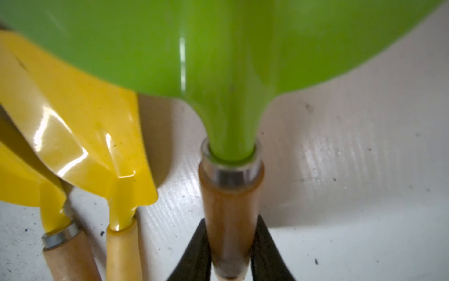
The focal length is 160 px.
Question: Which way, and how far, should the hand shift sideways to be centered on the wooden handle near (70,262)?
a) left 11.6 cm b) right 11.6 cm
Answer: a

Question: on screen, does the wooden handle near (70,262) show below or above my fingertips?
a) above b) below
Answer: b

